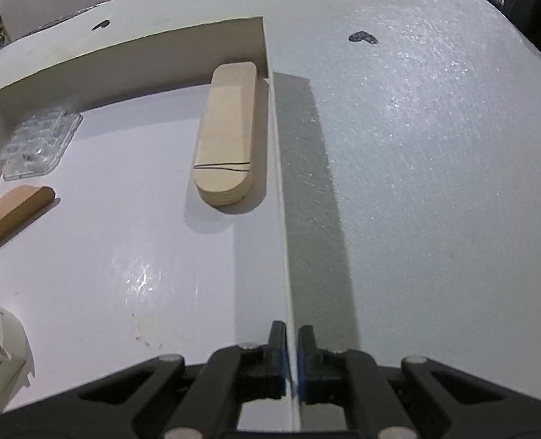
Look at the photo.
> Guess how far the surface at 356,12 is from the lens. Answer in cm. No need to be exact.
34 centimetres
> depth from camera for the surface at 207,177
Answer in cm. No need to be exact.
21 centimetres
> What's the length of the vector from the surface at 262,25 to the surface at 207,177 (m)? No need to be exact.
0.14 metres
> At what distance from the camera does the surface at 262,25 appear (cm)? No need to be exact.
25 centimetres
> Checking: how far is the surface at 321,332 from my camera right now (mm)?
166 millimetres
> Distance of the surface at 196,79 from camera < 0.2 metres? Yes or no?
No
